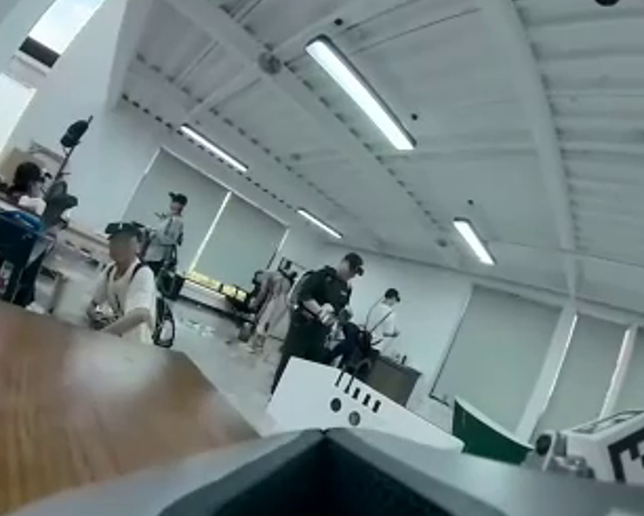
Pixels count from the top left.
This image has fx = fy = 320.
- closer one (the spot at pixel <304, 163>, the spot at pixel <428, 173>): the spot at pixel <428, 173>
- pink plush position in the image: not in view
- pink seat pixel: not in view
